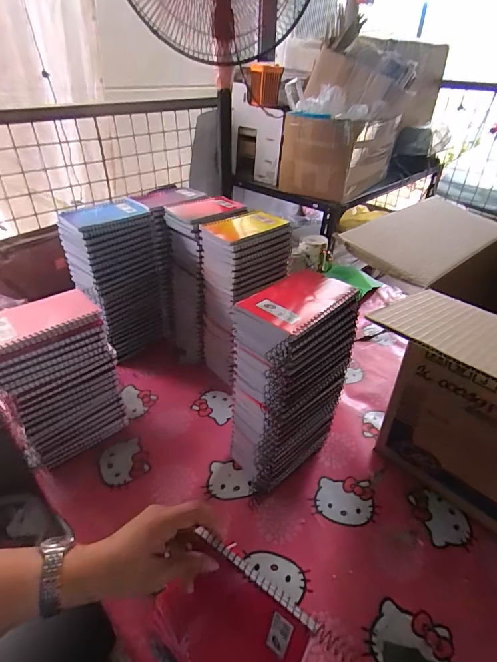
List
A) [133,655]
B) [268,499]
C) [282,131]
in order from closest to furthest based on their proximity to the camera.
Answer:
[133,655] → [268,499] → [282,131]

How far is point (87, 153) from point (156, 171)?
219 millimetres

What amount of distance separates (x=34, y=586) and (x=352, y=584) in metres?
0.34

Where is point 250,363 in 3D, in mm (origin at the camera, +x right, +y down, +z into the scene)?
(2, 39, 447)

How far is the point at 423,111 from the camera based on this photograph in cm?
152.5

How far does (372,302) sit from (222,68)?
26.07 inches

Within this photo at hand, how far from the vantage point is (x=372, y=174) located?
3.858 feet

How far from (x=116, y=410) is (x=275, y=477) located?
26.8 cm

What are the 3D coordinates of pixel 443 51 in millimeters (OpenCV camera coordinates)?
(712, -1021, 1368)

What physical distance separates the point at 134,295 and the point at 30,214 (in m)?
0.49

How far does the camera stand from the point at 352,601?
430 mm

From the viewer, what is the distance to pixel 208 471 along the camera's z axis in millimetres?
565

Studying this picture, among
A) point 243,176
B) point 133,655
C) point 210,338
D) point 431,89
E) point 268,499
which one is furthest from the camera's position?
point 431,89

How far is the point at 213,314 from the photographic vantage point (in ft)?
2.22

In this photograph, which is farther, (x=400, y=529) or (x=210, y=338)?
(x=210, y=338)

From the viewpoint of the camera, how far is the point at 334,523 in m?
0.51

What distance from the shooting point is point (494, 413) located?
0.42m

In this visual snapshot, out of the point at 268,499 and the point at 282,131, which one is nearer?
the point at 268,499

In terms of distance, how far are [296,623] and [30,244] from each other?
0.88m

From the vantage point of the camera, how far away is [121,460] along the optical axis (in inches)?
22.46

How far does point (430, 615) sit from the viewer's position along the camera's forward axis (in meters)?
0.42

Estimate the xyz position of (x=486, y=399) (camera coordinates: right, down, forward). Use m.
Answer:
(0.269, 0.078, 0.423)

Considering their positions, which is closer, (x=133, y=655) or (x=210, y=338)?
(x=133, y=655)
